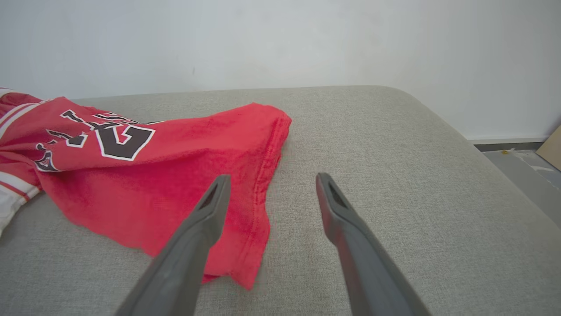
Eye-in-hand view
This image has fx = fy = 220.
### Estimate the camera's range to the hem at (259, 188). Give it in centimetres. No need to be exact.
23 cm.

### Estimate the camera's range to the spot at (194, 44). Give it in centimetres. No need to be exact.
53 cm.

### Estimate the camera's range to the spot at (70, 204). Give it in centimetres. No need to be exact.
21 cm.

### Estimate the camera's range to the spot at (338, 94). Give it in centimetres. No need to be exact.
42 cm.

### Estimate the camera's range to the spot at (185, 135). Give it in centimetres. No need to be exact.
24 cm.

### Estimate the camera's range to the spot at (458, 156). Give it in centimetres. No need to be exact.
29 cm.

